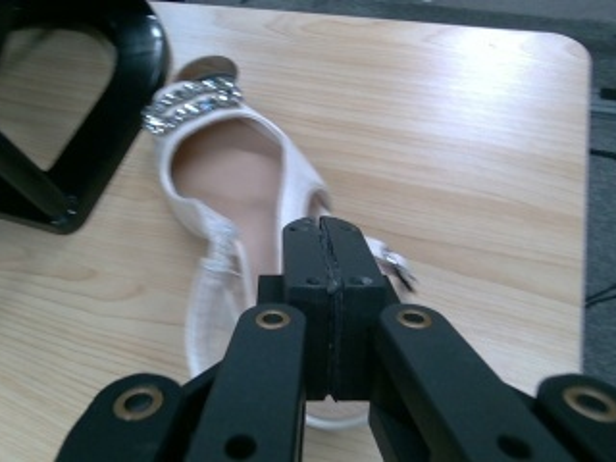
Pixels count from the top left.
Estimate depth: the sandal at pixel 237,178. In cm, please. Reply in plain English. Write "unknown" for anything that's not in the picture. The sandal at pixel 237,178 sits about 21.4 centimeters away.
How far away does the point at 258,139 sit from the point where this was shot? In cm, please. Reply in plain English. Approximately 22.1 centimeters.
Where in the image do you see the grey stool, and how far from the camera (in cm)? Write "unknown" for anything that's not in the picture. unknown
